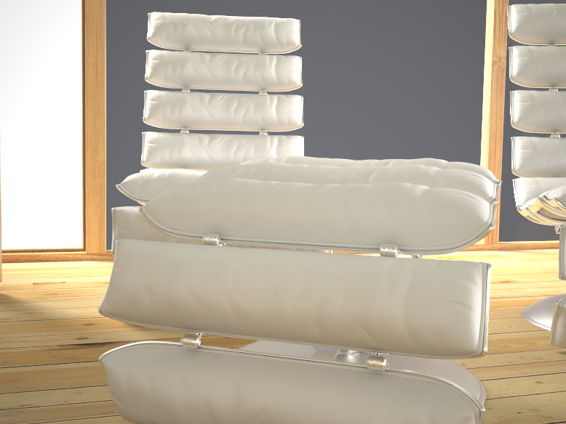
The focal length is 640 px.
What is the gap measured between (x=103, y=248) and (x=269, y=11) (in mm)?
1242

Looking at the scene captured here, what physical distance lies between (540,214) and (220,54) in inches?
49.5

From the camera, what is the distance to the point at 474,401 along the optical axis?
81 centimetres

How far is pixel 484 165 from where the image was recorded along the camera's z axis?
3.17 meters

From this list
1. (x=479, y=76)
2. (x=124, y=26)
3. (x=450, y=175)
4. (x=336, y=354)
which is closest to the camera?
(x=450, y=175)

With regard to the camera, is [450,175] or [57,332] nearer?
[450,175]

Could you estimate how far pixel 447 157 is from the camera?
3110 mm

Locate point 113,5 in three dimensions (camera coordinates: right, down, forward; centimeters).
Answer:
(-69, -84, 265)

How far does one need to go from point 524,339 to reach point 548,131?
780 millimetres

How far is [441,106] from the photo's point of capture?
308 cm

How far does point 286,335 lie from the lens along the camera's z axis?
896 millimetres

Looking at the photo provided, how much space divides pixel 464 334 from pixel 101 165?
2135mm

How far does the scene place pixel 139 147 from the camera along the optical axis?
8.93ft

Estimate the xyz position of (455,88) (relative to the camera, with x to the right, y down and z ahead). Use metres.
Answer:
(0.83, -0.60, 3.09)

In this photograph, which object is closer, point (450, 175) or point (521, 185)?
point (450, 175)

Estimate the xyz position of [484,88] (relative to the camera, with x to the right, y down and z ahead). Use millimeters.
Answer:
(993, -610, 3135)

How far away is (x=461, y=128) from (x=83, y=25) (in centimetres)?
178

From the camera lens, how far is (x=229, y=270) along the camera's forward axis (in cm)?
90

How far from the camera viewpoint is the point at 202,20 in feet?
7.78

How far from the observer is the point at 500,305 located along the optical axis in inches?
76.8

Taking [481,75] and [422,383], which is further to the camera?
[481,75]

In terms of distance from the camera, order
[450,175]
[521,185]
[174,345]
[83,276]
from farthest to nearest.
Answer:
1. [83,276]
2. [521,185]
3. [450,175]
4. [174,345]

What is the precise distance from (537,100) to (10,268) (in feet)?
6.44
